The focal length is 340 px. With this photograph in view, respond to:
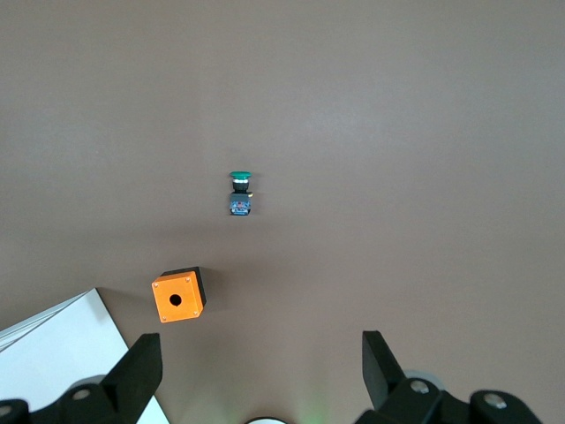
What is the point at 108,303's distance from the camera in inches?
26.77

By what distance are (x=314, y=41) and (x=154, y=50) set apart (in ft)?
0.945

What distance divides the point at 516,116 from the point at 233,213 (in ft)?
1.809

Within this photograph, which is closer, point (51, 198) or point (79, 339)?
point (79, 339)

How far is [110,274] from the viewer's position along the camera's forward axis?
67.1 centimetres

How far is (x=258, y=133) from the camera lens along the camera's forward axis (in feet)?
2.067

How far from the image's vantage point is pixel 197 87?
2.027ft

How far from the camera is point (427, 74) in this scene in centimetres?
61.3

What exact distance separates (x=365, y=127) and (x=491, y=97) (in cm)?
23.4

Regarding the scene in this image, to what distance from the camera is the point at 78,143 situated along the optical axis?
2.080ft

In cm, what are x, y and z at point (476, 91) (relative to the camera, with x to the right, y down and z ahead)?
(34.9, -22.2, 61.7)

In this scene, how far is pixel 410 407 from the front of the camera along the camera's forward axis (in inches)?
3.75

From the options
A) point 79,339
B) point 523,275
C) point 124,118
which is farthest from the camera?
point 523,275

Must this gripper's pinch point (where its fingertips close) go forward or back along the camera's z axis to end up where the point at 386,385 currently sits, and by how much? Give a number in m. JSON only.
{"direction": "back", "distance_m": 0.050}

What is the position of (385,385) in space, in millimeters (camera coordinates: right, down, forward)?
(34, 58, 115)

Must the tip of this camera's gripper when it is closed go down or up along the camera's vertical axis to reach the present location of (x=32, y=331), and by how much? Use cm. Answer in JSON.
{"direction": "down", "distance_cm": 11.0}

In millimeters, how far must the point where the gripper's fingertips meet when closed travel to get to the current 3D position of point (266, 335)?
560

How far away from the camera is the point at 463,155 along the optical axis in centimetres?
63.5

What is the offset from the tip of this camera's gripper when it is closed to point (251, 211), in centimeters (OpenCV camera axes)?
(-5.2, -6.3, 48.9)

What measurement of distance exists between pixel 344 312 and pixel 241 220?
0.904 ft

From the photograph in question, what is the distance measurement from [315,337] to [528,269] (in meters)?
0.443

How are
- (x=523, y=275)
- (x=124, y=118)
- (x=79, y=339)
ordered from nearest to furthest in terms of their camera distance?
1. (x=79, y=339)
2. (x=124, y=118)
3. (x=523, y=275)

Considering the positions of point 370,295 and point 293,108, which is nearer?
point 293,108

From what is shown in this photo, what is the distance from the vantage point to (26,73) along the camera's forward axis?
2.015 feet

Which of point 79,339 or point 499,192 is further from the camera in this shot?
point 499,192

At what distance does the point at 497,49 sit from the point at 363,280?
19.12 inches

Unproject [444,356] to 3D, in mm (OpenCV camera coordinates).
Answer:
(330, 295, 698)
